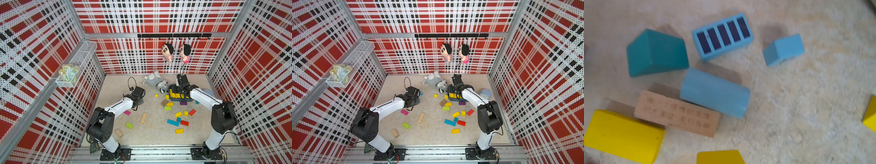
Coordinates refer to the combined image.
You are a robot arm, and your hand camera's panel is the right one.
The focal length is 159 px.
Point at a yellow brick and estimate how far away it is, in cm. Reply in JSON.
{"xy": [623, 136], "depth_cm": 13.7}
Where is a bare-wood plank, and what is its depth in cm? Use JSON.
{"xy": [677, 114], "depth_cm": 14.6}
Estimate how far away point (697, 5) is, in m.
0.172
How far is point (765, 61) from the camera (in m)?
0.177
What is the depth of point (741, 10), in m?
0.178
